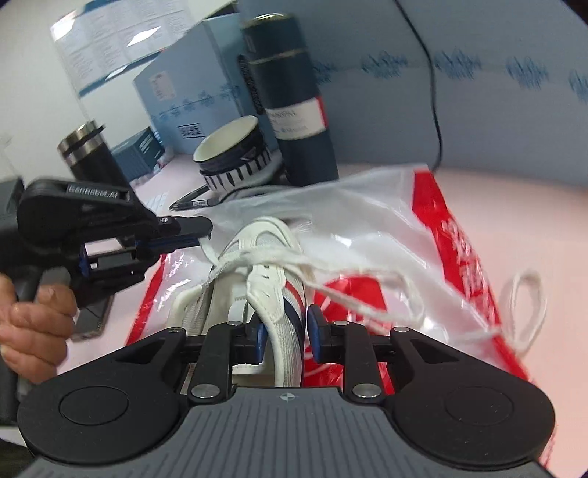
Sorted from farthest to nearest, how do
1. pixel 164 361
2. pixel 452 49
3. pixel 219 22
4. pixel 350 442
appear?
pixel 219 22 > pixel 452 49 > pixel 164 361 > pixel 350 442

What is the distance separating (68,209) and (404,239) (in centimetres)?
25.8

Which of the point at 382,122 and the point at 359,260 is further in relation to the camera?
the point at 382,122

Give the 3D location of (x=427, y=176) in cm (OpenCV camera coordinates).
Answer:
(14.3, -6.9, 24.2)

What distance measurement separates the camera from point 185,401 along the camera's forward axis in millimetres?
53

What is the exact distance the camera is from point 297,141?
303 millimetres

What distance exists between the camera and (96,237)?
0.15m

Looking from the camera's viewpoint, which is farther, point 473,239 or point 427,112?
point 427,112

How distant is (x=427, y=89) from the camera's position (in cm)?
25.0

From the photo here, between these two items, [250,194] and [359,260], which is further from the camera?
[250,194]

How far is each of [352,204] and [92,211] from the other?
221mm

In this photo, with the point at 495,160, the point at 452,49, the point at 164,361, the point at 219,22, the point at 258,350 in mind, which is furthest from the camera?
the point at 219,22

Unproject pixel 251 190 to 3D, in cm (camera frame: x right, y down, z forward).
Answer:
(-3.7, -6.0, 29.8)

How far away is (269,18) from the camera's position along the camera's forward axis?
20.8cm

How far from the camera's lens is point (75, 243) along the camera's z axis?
14.7 cm

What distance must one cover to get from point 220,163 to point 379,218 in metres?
0.23

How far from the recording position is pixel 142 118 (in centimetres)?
182.3

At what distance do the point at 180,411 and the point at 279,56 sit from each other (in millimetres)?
298

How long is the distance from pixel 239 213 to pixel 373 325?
0.17 metres

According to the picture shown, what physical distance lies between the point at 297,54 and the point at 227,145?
0.734 ft

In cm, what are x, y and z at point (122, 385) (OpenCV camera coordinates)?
(-3.9, 3.4, 5.1)

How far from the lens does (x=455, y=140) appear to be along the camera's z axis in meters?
0.28

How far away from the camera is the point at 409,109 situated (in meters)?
0.28
